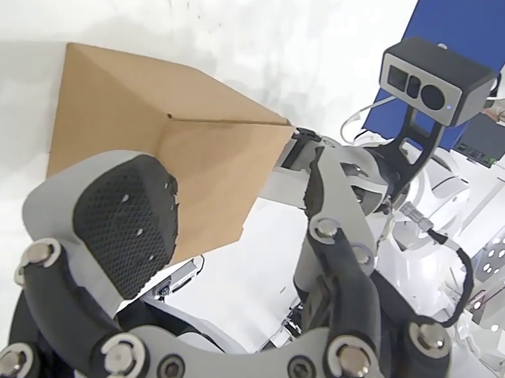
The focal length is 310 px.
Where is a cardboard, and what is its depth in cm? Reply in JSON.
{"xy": [222, 143], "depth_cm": 12.8}
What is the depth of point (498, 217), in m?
5.78
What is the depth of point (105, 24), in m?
0.15
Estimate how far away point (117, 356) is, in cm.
5.7
